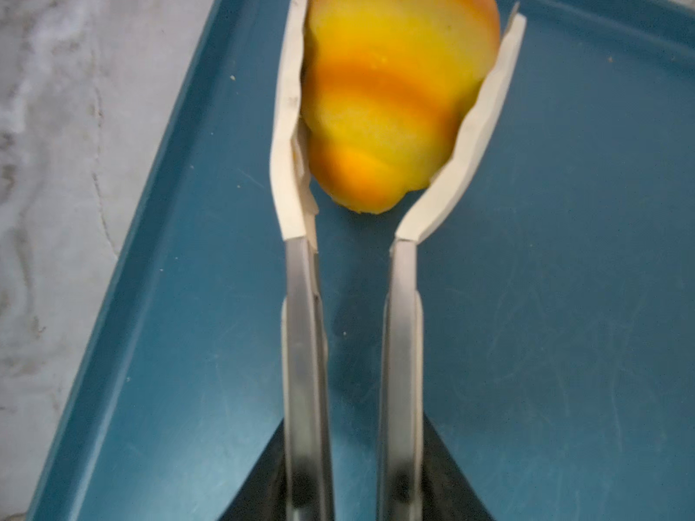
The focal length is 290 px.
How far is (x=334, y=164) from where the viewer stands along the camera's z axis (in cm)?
9.4

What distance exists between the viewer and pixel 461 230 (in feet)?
0.390

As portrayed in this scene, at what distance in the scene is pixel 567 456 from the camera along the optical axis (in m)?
0.114

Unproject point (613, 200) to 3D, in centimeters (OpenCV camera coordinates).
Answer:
(11.2, -2.4, 12.0)

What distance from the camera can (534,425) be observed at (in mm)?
114

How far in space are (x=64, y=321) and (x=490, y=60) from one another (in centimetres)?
18.6

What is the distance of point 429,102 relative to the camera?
86 millimetres

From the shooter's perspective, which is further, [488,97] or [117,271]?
[117,271]

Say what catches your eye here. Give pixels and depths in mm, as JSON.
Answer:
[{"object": "ridged roll", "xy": [395, 135], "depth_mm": 87}]

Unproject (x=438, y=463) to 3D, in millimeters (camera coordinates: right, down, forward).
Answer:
(22, 47, 71)

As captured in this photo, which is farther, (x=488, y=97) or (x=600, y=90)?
(x=600, y=90)

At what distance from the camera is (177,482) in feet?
0.379

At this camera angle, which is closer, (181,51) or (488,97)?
(488,97)

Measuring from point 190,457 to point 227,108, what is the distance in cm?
13.2

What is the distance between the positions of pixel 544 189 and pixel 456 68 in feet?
0.219

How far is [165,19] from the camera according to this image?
13.2 cm

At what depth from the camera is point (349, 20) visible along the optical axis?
0.082 m

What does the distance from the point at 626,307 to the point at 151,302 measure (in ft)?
0.637
